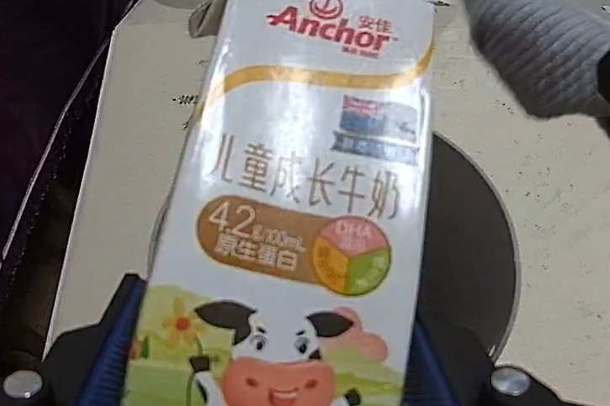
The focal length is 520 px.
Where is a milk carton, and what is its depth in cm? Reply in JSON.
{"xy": [273, 328], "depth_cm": 8.5}
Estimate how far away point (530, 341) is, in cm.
50.3
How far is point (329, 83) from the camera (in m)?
0.101
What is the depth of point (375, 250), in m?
0.092
